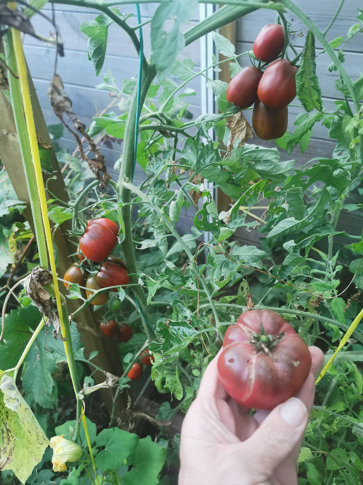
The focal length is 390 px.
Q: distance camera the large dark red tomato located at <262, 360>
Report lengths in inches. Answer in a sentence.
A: Seen from the camera, the large dark red tomato located at <262, 360> lies at a depth of 13.3 inches.
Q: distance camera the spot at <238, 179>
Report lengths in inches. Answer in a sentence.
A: Seen from the camera, the spot at <238, 179> lies at a depth of 19.1 inches.
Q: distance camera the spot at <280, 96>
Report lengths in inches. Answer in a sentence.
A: Seen from the camera, the spot at <280, 96> lies at a depth of 15.9 inches.
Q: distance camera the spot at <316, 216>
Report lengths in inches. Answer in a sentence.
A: Seen from the camera, the spot at <316, 216> lies at a depth of 16.6 inches.
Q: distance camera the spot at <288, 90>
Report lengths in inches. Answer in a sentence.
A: Seen from the camera, the spot at <288, 90> lies at a depth of 15.6 inches.
